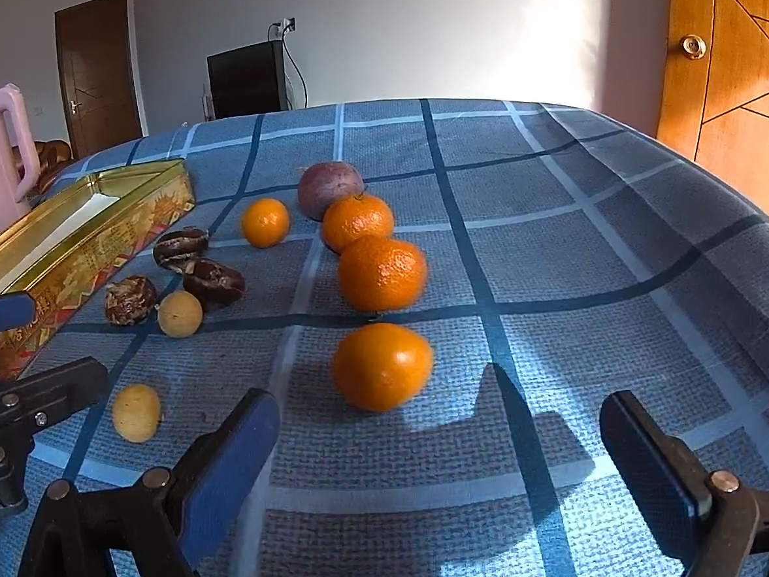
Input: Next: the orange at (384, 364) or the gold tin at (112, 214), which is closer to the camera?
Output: The orange
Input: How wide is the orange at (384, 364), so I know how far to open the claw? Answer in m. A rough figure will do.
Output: 0.04 m
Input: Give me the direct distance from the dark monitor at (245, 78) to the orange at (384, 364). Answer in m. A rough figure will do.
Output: 2.13 m
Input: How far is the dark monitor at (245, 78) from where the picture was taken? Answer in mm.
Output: 1717 mm
